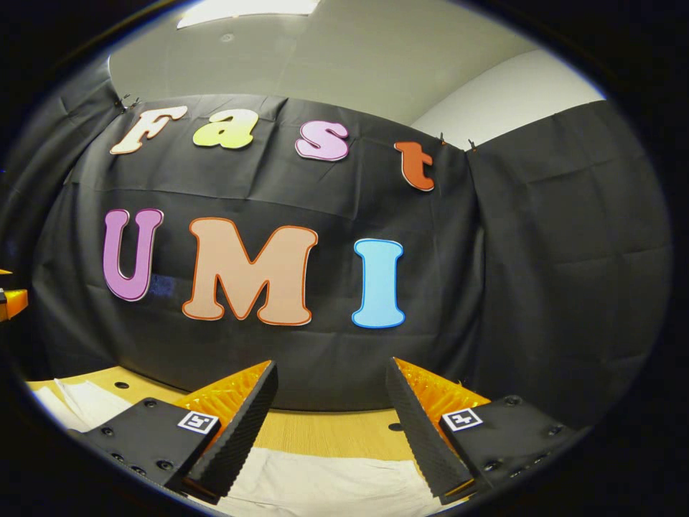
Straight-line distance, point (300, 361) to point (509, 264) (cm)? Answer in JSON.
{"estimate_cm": 86.2}
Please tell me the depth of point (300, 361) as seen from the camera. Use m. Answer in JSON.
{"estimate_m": 0.550}
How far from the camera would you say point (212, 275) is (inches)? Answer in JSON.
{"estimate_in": 20.7}
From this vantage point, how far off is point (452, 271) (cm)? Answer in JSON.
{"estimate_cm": 76.6}
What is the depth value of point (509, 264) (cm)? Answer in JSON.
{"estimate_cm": 75.9}
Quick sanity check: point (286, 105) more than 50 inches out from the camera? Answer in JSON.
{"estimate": false}
